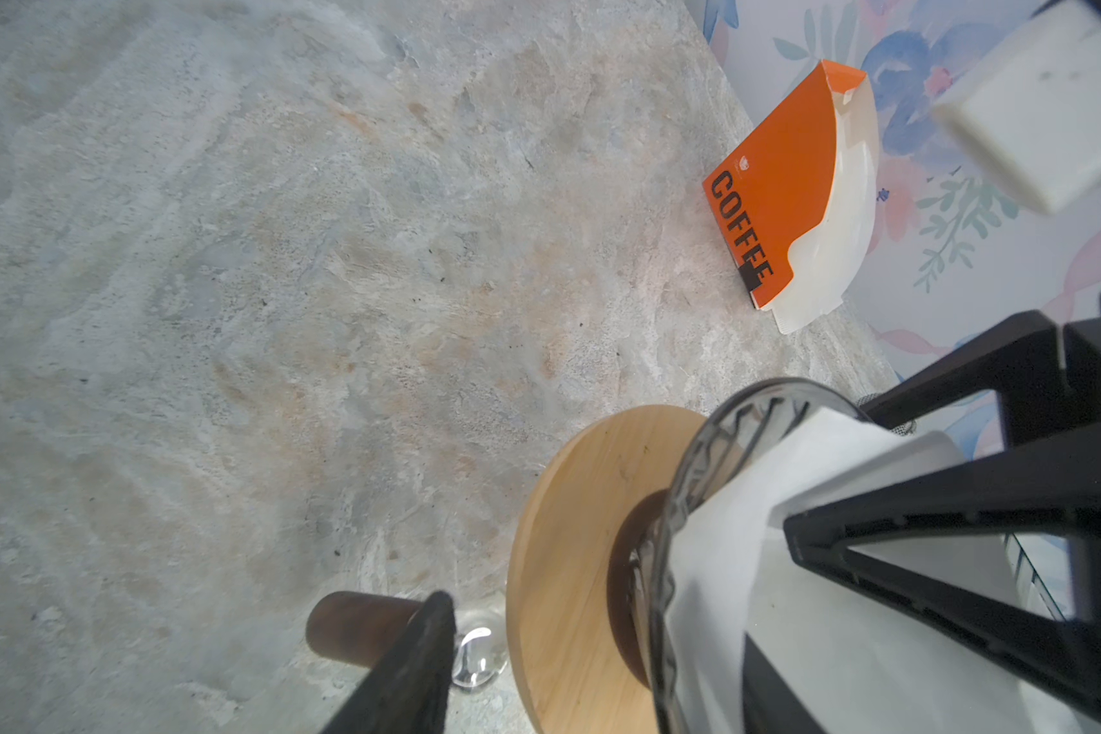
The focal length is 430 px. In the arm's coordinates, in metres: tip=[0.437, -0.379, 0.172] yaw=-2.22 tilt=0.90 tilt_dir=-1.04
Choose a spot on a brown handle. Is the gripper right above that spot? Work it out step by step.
Brown handle: pixel (356, 624)
Where the gripper would land: (513, 593)
Error right in the image ≈ -0.038 m
Error up in the image ≈ -0.013 m
Image right, in the arm's axes = (cos(yaw), sin(yaw)) = (cos(-2.22), sin(-2.22)) = (-0.605, -0.797)
Image up, in the arm's axes = (-sin(yaw), cos(yaw)) = (0.797, -0.605)
Move = error right * image right + error up * image up = -0.038 * (-0.605, -0.797) + (-0.013) * (0.797, -0.605) = (0.013, 0.038) m
New position = tip + move = (0.437, -0.379) + (0.013, 0.038) = (0.450, -0.341) m
Distance to move = sqrt(0.013^2 + 0.038^2) = 0.040 m
Lined up (within 0.02 m)? 0.040 >= 0.02, so no
